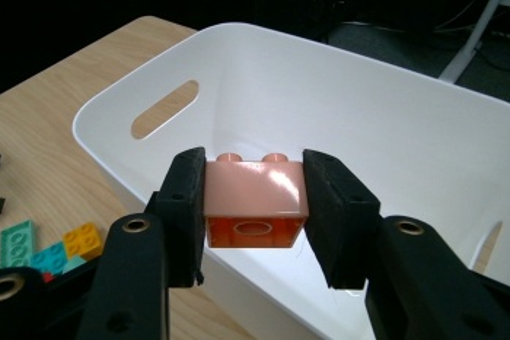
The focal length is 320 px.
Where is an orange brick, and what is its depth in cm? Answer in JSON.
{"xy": [255, 202], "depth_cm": 9.7}
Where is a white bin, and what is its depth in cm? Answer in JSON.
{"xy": [386, 105], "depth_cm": 24.0}
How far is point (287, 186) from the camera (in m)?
0.099
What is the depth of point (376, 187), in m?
0.291
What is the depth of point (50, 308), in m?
0.061
